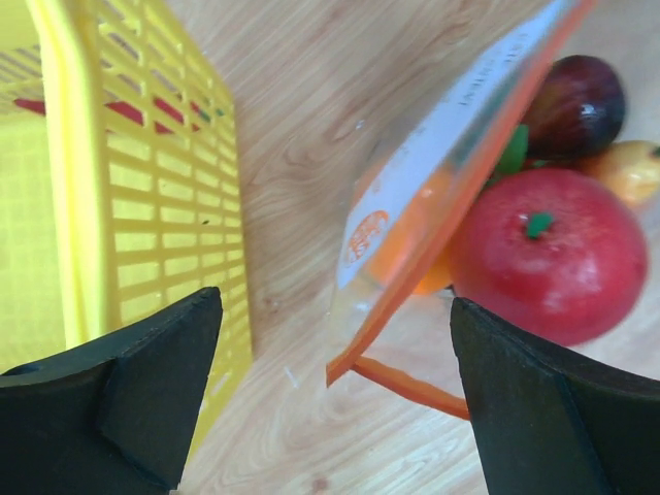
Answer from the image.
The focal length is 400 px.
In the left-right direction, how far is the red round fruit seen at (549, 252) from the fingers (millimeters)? Right 78 mm.
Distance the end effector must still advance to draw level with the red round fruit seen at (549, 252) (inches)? 0.5 in.
